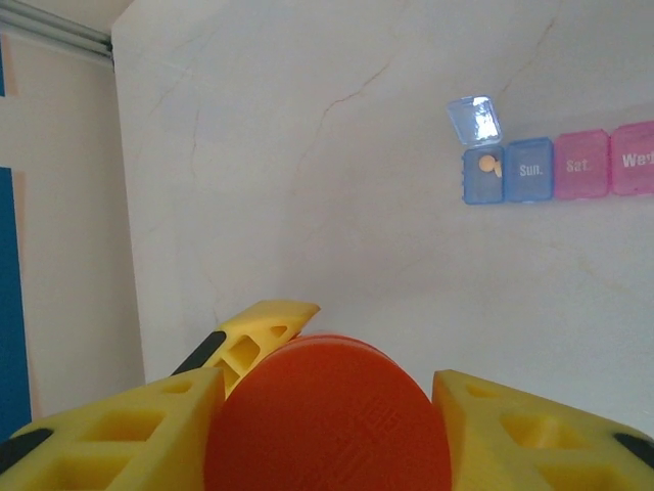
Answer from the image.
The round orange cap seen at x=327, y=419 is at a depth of 8 cm.
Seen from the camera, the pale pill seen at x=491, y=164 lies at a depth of 27 cm.
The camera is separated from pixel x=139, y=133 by 60 cm.
